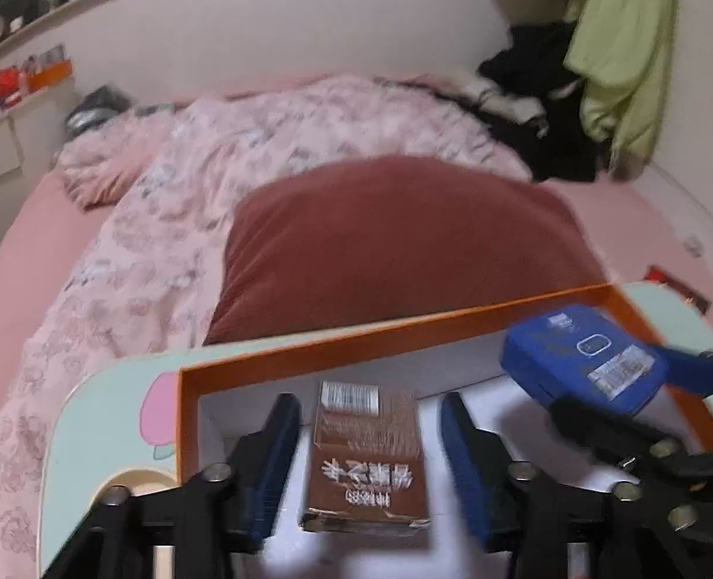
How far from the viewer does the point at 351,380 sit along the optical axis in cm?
16.2

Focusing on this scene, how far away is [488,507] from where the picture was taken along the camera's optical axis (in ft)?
0.206

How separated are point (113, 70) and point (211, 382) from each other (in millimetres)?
1373

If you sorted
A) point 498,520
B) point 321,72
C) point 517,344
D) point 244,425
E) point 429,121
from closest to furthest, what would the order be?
point 498,520
point 517,344
point 244,425
point 429,121
point 321,72

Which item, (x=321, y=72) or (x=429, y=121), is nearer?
(x=429, y=121)

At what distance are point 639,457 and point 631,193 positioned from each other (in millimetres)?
1093

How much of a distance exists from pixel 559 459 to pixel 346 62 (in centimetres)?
128.7

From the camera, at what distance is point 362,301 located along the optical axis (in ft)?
0.758

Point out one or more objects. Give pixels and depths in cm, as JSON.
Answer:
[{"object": "orange box", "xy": [371, 342], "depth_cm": 15.3}, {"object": "brown packet", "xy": [367, 459], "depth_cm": 9.5}]

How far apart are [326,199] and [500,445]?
0.222 metres

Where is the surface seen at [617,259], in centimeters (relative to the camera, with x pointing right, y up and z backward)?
(49.7, 6.4, -55.9)

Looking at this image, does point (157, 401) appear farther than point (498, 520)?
Yes

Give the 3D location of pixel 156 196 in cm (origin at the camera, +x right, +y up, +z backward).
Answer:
(-33.4, 15.9, -52.5)

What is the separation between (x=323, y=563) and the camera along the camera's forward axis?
0.128 m

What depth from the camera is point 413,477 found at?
9.1 cm

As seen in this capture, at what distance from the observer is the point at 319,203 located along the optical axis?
0.867 ft

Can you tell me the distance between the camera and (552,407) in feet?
0.351

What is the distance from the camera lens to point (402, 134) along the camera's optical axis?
506 mm
